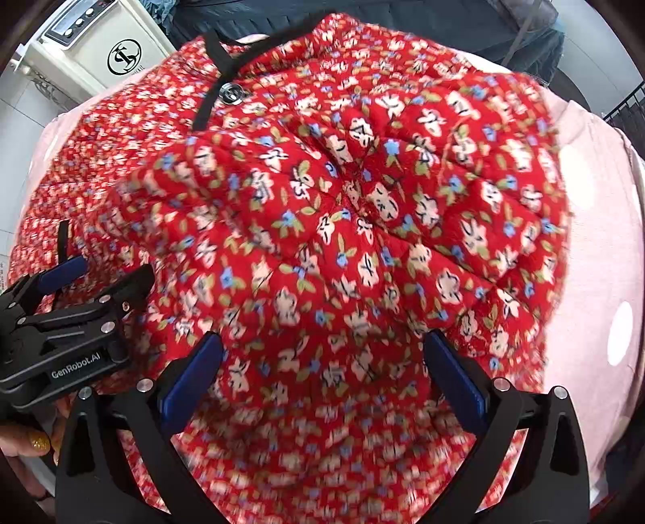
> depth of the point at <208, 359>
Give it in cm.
8.8 centimeters.
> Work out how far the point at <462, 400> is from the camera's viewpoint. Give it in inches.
2.6 inches.
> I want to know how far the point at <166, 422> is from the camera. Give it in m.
0.051 meters.
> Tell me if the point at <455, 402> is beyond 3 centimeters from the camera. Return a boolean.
True
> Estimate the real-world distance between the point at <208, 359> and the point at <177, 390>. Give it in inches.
1.0 inches.
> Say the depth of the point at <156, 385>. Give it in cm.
6.0 centimeters.
